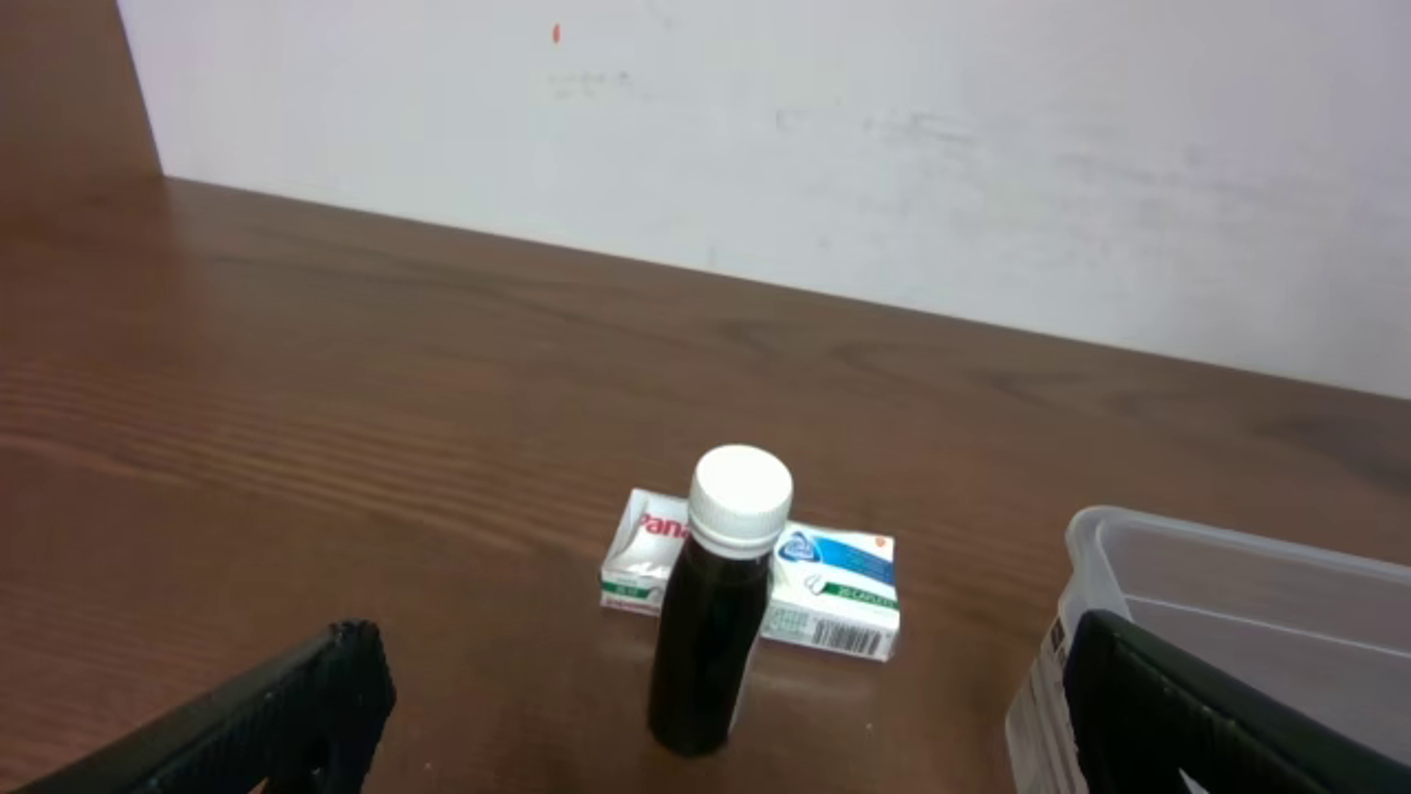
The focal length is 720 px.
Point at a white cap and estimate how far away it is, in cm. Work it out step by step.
Pixel: (741, 486)
Edge pixels: (725, 557), (752, 448)
Size in the image = √((752 - 725)² + (557 - 448)²) = 112 px
True size ≈ 3.4 cm
Distance = focal length × true size / size in the image = 720 × 3.4 / 112 = 21.9 cm
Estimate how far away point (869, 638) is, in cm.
28.4
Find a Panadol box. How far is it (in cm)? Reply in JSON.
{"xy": [834, 607], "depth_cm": 28.1}
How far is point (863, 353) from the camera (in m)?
0.533
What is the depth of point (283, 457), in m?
0.356
